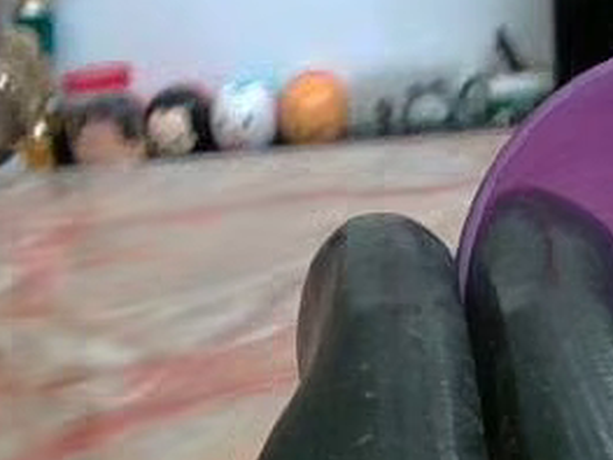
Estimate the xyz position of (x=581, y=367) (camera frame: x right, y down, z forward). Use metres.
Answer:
(0.020, 0.010, 0.068)

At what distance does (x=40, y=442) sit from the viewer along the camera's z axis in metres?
0.402

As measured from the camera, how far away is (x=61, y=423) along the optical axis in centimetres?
41.5

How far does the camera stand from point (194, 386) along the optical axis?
42.8cm

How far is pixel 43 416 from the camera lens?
424 mm

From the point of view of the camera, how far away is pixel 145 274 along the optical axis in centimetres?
57.1

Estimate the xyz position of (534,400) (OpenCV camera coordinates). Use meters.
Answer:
(0.017, 0.012, 0.067)

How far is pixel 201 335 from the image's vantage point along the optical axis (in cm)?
48.0

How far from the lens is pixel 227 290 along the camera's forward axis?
0.529m

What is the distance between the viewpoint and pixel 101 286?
56.5 centimetres

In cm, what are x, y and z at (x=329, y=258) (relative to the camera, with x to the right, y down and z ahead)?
(0.3, 0.3, 9.6)

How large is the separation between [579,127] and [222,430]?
297 mm

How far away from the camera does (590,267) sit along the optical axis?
0.274 feet
